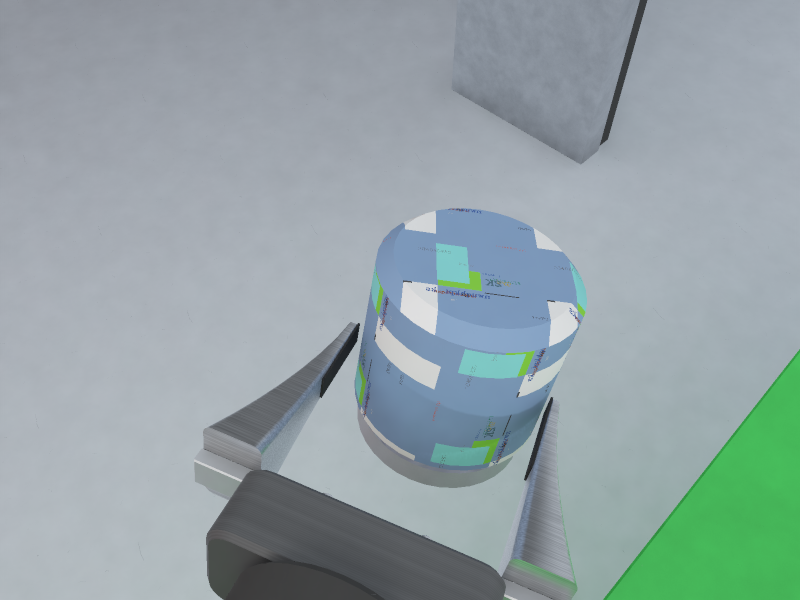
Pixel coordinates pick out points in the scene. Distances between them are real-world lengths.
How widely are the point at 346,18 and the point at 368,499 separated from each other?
62.05 inches

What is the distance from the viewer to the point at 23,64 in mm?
2156

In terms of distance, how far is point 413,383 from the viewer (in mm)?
281

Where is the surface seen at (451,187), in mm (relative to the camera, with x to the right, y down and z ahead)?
(128, -280, 1843)

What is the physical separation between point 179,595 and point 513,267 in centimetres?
115.4

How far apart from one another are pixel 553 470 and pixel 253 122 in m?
1.866

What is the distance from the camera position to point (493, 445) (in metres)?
0.300

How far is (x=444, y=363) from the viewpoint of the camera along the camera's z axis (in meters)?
0.268

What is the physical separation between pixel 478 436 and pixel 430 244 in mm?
78

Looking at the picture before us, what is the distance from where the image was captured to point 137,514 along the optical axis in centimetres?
132.4

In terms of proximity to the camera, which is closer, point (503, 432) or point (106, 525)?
point (503, 432)

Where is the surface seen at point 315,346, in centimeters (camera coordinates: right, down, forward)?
(-17.7, 9.7, 154.8)

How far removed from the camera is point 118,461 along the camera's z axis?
1387 mm

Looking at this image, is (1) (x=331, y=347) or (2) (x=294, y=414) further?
(1) (x=331, y=347)

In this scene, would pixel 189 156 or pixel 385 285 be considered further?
pixel 189 156

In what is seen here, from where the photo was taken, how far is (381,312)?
281 mm

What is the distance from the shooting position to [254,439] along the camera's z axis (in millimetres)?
246
